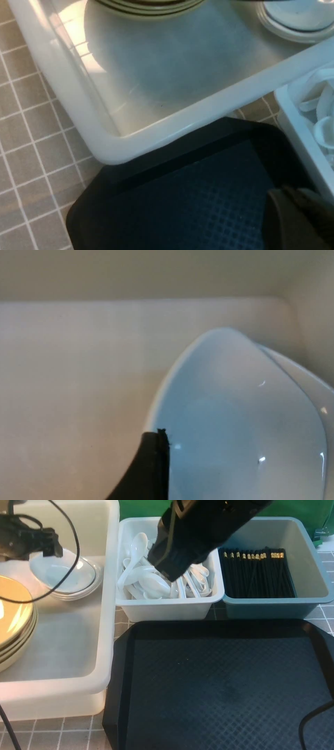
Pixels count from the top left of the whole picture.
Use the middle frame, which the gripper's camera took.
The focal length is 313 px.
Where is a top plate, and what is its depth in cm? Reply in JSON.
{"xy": [238, 417], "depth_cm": 21.6}
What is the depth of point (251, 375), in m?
0.213
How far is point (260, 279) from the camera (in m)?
0.254
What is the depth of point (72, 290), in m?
0.240
